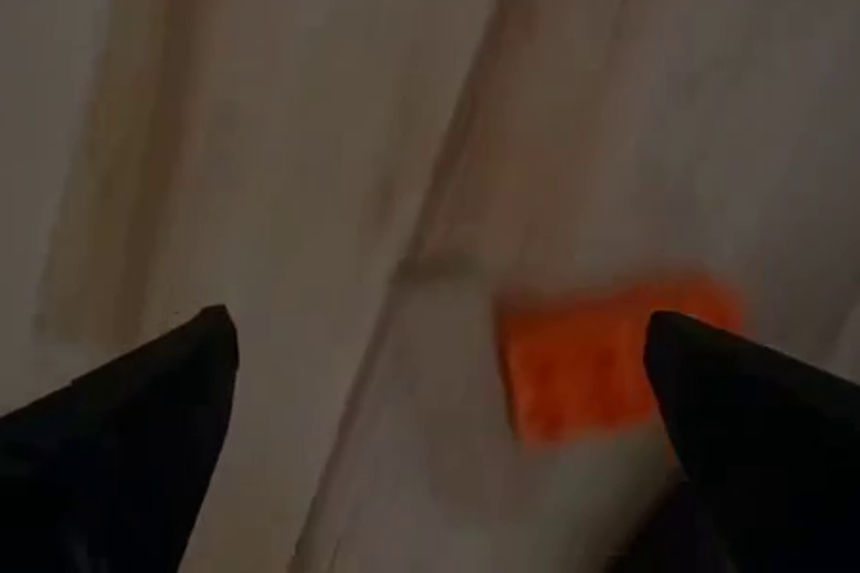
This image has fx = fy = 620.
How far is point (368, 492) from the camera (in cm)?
19.4
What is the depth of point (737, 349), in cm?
8.8
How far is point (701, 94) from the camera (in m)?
0.169
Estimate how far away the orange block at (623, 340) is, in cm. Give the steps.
Actual size ≈ 3.7 cm
Opposite edges: (616, 293), (636, 423)
Size in pixels = sqrt((636 - 616)^2 + (423 - 293)^2) = 132 px
Distance from the camera = focal length * actual size / size in pixels = 620 * 3.7 / 132 = 17.4 cm
